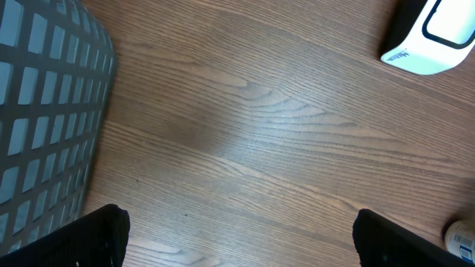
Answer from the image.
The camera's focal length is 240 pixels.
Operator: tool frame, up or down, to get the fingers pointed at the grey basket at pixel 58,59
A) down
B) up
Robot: B
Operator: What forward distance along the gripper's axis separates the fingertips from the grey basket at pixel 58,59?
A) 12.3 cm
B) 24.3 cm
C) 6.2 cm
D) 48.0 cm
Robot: A
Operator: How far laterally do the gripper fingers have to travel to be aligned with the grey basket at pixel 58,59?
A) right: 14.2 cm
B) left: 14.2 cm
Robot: B
